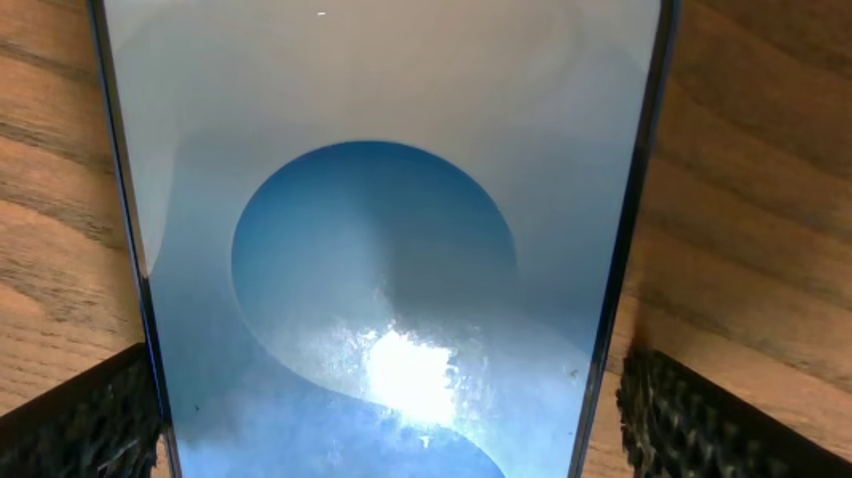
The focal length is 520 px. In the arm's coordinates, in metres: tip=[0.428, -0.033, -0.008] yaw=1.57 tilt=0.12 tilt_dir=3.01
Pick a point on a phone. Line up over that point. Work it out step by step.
Phone: at (383, 77)
Where the gripper would land: (394, 375)
Gap right in the picture ≈ -0.002 m
Gap up in the picture ≈ 0.056 m
Picture right, in the arm's axes = (cos(yaw), sin(yaw)) = (cos(1.57), sin(1.57)) = (0.001, 1.000)
Picture up, in the arm's axes = (-sin(yaw), cos(yaw)) = (-1.000, 0.001)
Move = gap right × picture right + gap up × picture up = -0.002 × (0.001, 1.000) + 0.056 × (-1.000, 0.001) = (-0.056, -0.002) m
Target = tip + move = (0.428, -0.033) + (-0.056, -0.002) = (0.372, -0.035) m
Length of the move = √((-0.056)² + (-0.002)²) = 0.056 m
Lined up already (within 0.02 m)? 0.056 ≥ 0.02, so no
